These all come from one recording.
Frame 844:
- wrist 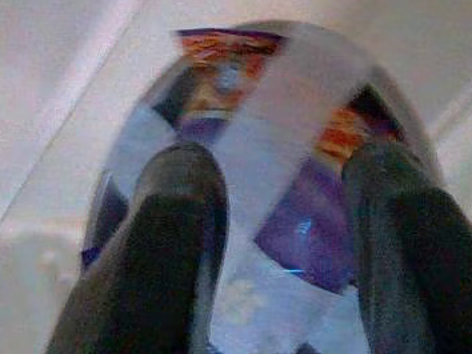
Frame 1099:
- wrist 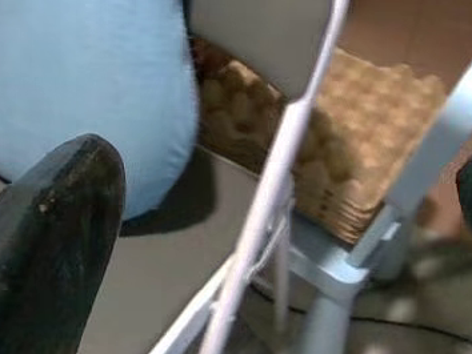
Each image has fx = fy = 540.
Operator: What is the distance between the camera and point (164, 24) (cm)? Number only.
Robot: 43.5
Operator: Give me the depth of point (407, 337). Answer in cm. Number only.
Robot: 92.1
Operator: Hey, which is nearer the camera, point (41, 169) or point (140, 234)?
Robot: point (41, 169)
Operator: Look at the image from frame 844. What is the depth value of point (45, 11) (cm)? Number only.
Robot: 27.2
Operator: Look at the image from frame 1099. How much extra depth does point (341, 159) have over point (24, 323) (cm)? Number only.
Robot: 61.5
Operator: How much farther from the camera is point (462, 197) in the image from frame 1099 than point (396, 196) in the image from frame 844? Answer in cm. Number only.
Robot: 2.6
